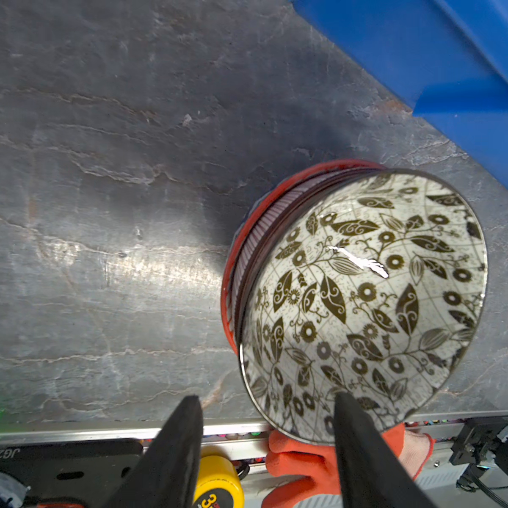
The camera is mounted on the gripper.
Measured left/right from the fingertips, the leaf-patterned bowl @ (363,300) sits 0.062 m right.
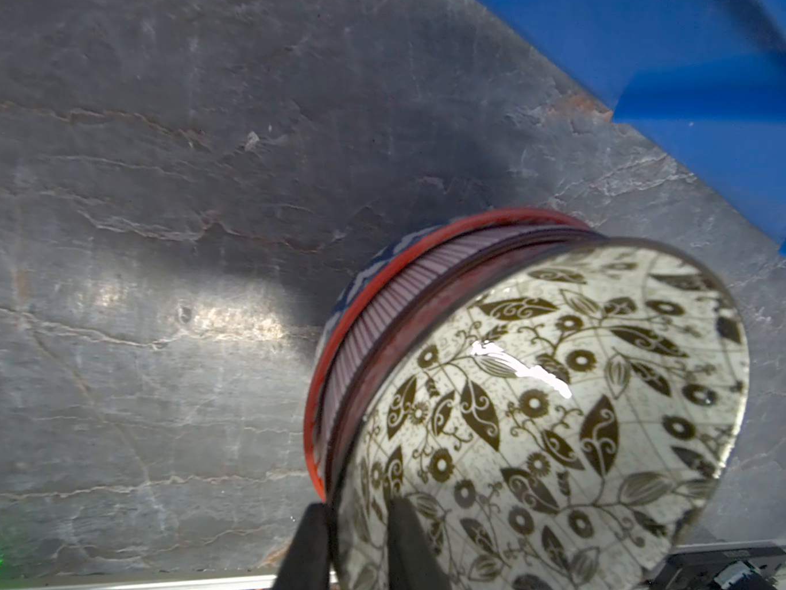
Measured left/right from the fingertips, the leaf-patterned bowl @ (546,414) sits 0.074 m right.
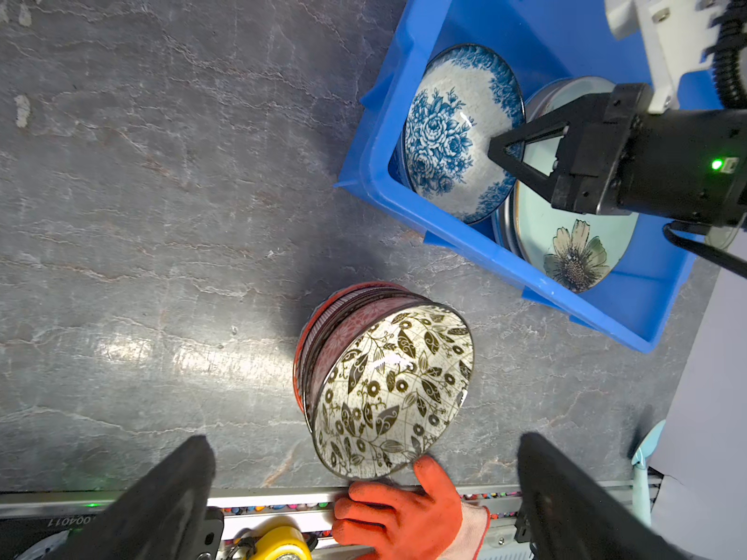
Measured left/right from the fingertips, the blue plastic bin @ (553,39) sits 0.196 m right.
